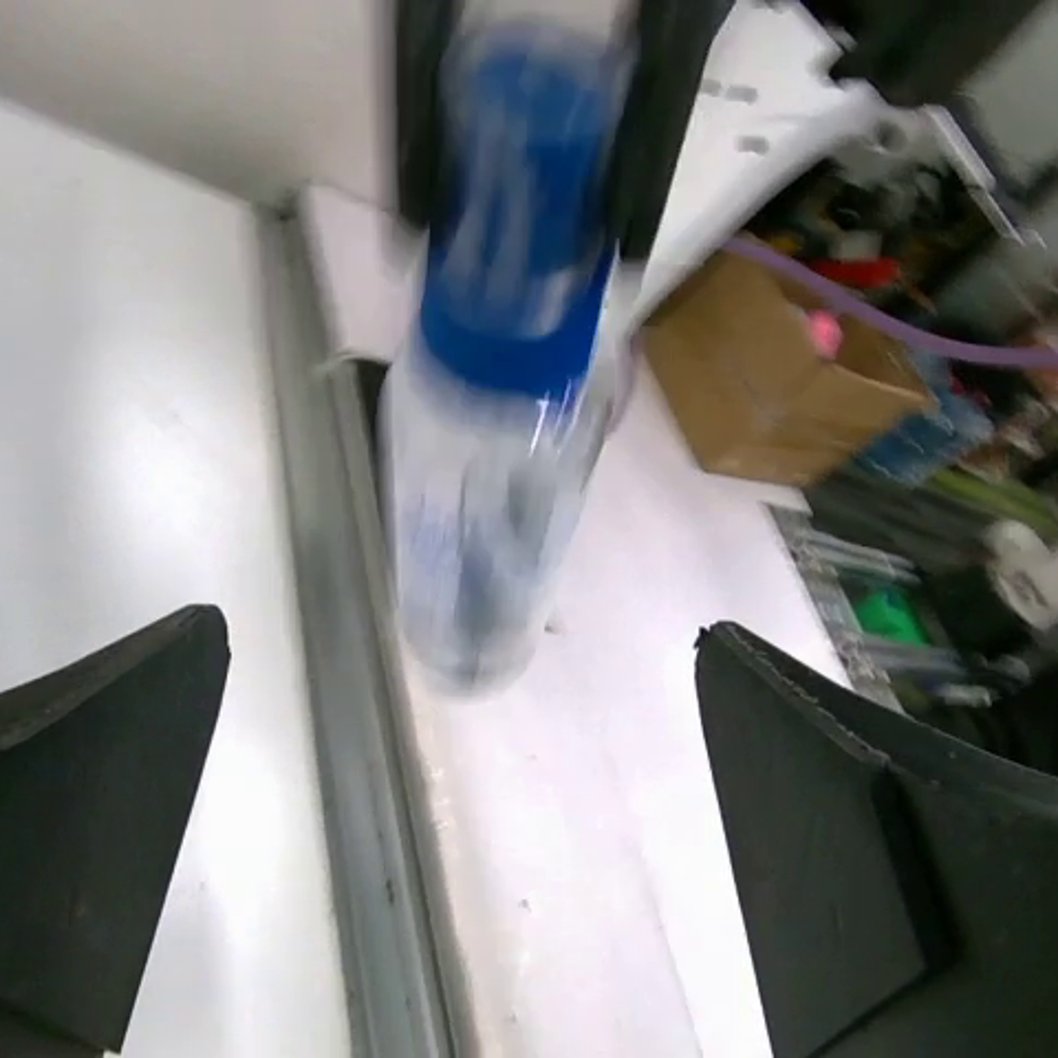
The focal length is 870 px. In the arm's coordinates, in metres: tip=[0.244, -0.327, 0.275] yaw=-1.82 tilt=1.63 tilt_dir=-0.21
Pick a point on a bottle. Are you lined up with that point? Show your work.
Bottle: pixel (503, 375)
Where the gripper would land if lowered vertically: (65, 995)
Error right in the image ≈ -0.024 m (measured in the arm's xy plane; from this camera angle, the point appears right of the landing spot)
Error up in the image ≈ -0.001 m
Image right, in the arm's axes = (cos(yaw), sin(yaw)) = (cos(-1.82), sin(-1.82)) = (-0.247, -0.969)
Image up, in the arm's axes = (-sin(yaw), cos(yaw)) = (0.969, -0.247)
Move = error right · image right + error up · image up = -0.024 · (-0.247, -0.969) + (-0.001) · (0.969, -0.247) = (0.005, 0.024) m
New position = tip + move = (0.244, -0.327) + (0.005, 0.024) = (0.249, -0.303) m
Distance to move = √(0.005² + 0.024²) = 0.025 m
Lined up (within 0.02 m)? 0.025 ≥ 0.02, so no
